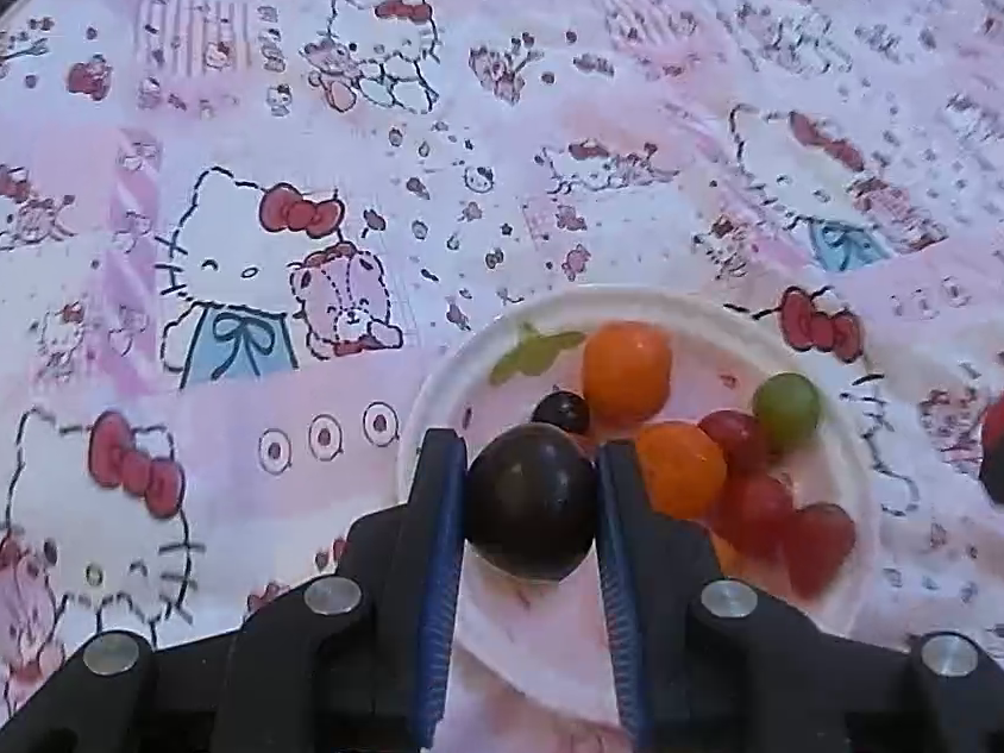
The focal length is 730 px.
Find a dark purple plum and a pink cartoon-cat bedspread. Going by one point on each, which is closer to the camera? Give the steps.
Dark purple plum: pixel (531, 501), depth ~ 10.8 cm
Pink cartoon-cat bedspread: pixel (403, 106), depth ~ 42.6 cm
Compare the depths: 10.8 < 42.6
Closer: dark purple plum
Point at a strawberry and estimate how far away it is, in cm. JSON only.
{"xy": [820, 548], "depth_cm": 25.2}
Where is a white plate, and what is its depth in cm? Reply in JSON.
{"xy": [457, 368], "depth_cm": 30.1}
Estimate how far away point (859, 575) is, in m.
0.253
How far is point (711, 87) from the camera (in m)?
0.469
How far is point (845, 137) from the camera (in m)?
0.448
